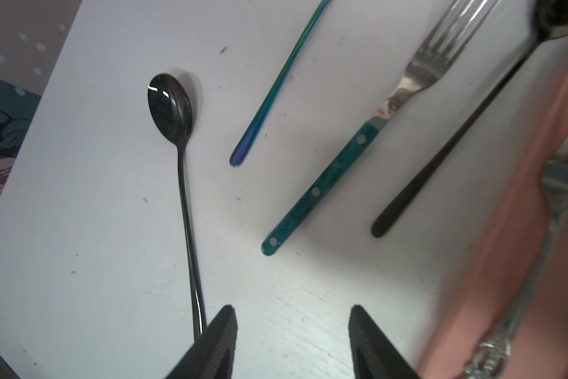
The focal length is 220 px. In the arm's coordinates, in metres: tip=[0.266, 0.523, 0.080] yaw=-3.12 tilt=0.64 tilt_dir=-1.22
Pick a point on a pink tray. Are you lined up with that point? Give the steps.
Pink tray: pixel (549, 350)
Going straight down, the gripper lands at: (313, 279)
Error right in the picture: about 0.134 m
Error up in the picture: about -0.028 m
Picture right, in the arm's axes = (cos(yaw), sin(yaw)) = (cos(-3.12), sin(-3.12)) = (-1.000, -0.022)
Picture up, in the arm's axes = (-sin(yaw), cos(yaw)) = (0.022, -1.000)
Move = error right * picture right + error up * picture up = 0.134 * (-1.000, -0.022) + (-0.028) * (0.022, -1.000) = (-0.135, 0.025) m
Target = tip + move = (0.266, 0.523) + (-0.135, 0.025) = (0.131, 0.548) m
Distance to move = sqrt((-0.135)^2 + 0.025^2) = 0.137 m
Lined up (within 0.02 m)? 0.137 >= 0.02, so no
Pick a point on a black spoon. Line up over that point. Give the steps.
Black spoon: pixel (168, 100)
Going straight down, the gripper lands at: (313, 279)
Error right in the picture: about -0.115 m
Error up in the picture: about 0.132 m
Picture right, in the arm's axes = (cos(yaw), sin(yaw)) = (cos(-3.12), sin(-3.12)) = (-1.000, -0.022)
Picture up, in the arm's axes = (-sin(yaw), cos(yaw)) = (0.022, -1.000)
Move = error right * picture right + error up * picture up = -0.115 * (-1.000, -0.022) + 0.132 * (0.022, -1.000) = (0.118, -0.129) m
Target = tip + move = (0.266, 0.523) + (0.118, -0.129) = (0.384, 0.394) m
Distance to move = sqrt(0.118^2 + (-0.129)^2) = 0.175 m
Lined up already (within 0.02 m)? 0.175 >= 0.02, so no
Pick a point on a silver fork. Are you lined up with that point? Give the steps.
Silver fork: pixel (458, 25)
Going straight down, the gripper lands at: (313, 279)
Error right in the picture: about 0.105 m
Error up in the picture: about 0.168 m
Picture right, in the arm's axes = (cos(yaw), sin(yaw)) = (cos(-3.12), sin(-3.12)) = (-1.000, -0.022)
Picture up, in the arm's axes = (-sin(yaw), cos(yaw)) = (0.022, -1.000)
Move = error right * picture right + error up * picture up = 0.105 * (-1.000, -0.022) + 0.168 * (0.022, -1.000) = (-0.101, -0.170) m
Target = tip + move = (0.266, 0.523) + (-0.101, -0.170) = (0.165, 0.353) m
Distance to move = sqrt((-0.101)^2 + (-0.170)^2) = 0.198 m
Lined up (within 0.02 m)? 0.198 >= 0.02, so no
